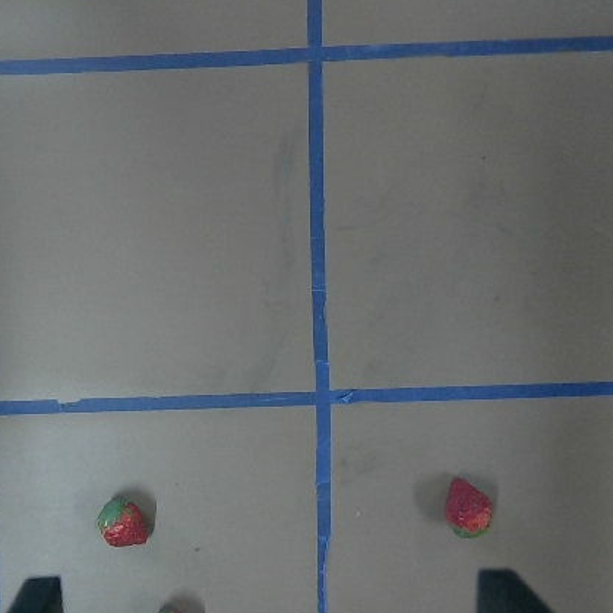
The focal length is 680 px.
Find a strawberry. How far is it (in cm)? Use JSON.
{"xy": [467, 504], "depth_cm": 46.2}
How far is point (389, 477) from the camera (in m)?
0.49
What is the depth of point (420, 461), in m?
0.49
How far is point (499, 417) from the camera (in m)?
0.48
